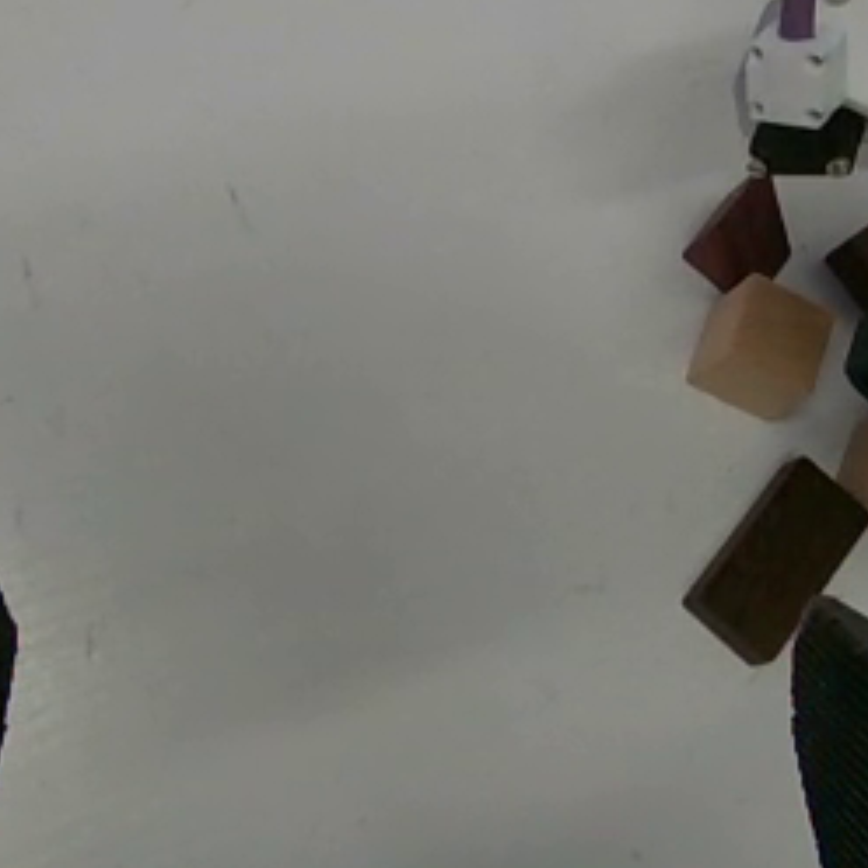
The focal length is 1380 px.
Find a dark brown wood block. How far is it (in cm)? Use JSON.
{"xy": [806, 523], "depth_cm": 41.4}
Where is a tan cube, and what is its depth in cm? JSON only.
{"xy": [757, 358], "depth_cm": 40.8}
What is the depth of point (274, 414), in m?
0.392
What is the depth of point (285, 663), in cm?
37.6
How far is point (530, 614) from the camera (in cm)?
39.8
